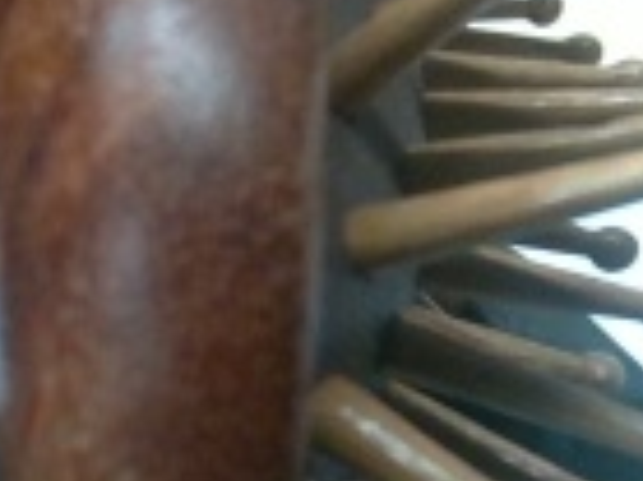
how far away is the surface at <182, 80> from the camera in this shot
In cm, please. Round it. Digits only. 5
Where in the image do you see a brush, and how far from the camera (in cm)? <150, 191>, 5 centimetres
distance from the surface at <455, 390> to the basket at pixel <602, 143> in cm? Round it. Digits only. Not in the image
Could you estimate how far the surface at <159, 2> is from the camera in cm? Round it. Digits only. 5
